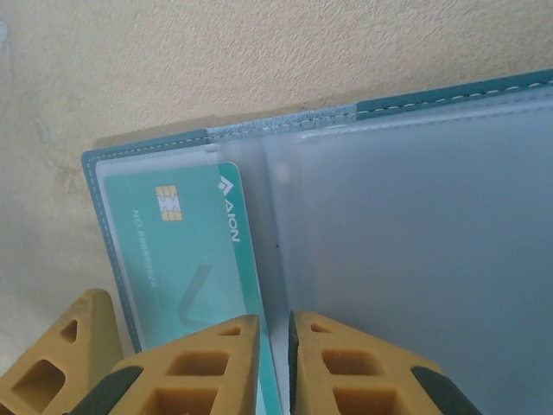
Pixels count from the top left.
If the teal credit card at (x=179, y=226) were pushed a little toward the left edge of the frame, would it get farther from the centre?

yes

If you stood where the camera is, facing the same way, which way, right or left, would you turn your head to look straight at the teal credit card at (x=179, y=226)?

left

